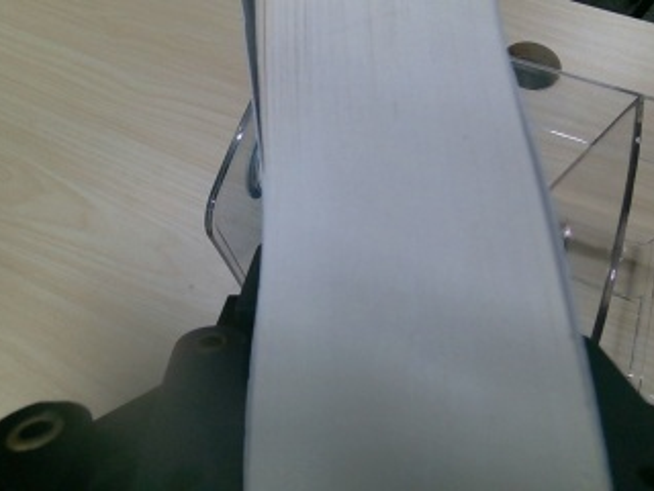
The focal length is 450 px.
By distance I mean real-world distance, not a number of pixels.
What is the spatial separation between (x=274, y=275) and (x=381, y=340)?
0.020 meters

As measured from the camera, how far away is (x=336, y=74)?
8.5 centimetres

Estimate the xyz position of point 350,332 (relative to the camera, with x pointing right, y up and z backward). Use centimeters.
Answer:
(0.4, -1.4, -6.9)

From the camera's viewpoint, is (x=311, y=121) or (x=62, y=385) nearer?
(x=311, y=121)

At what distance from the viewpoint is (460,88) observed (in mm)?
84

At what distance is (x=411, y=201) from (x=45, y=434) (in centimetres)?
6.5

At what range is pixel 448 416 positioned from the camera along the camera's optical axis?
0.064 meters

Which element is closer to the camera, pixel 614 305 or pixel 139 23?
pixel 614 305

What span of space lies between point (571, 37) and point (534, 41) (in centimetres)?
3.2

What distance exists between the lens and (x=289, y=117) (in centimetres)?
8.2

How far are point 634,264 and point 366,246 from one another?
0.315 m

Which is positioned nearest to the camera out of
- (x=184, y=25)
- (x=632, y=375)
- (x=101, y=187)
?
(x=632, y=375)

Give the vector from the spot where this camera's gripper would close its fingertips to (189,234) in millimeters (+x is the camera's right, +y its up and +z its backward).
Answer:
(-107, 15, -208)

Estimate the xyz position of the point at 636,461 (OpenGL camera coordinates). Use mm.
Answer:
(38, -27, -55)

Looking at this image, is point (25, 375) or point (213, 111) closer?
point (25, 375)

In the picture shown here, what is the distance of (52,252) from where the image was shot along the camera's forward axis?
0.319m

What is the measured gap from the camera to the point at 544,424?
2.49 inches

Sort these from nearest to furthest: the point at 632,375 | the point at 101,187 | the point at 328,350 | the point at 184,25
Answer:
1. the point at 328,350
2. the point at 632,375
3. the point at 101,187
4. the point at 184,25

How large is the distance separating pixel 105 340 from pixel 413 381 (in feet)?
0.932

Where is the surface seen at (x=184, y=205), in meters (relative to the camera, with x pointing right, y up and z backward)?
(-0.106, 0.030, -0.329)

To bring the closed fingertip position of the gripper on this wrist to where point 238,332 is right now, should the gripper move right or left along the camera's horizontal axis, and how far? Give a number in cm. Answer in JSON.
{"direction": "left", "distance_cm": 2.3}

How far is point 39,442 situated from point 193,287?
0.835ft

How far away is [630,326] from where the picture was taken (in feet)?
0.970

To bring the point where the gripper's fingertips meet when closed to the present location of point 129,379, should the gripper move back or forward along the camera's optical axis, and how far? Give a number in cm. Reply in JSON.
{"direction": "forward", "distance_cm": 17.4}

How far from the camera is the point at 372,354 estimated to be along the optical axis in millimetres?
68

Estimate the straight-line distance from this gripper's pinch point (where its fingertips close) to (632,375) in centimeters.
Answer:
26.6

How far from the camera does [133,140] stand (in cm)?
35.0
